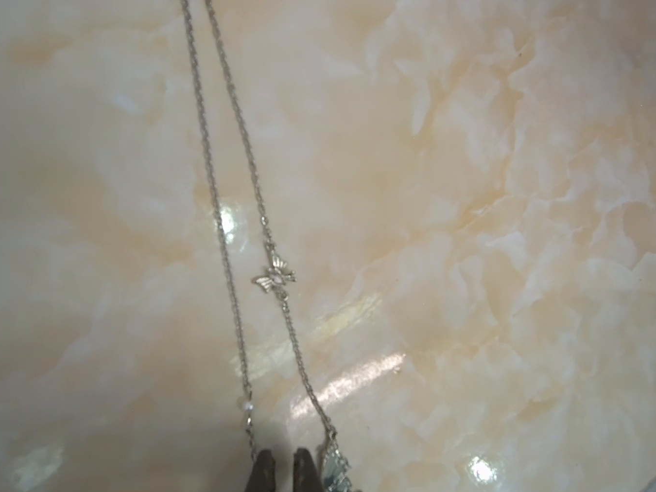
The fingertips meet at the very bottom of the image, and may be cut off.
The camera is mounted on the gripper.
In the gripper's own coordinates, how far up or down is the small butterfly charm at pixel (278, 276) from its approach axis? Move the gripper 4.4 centimetres up.
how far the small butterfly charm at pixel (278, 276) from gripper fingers I estimate 5.3 centimetres.
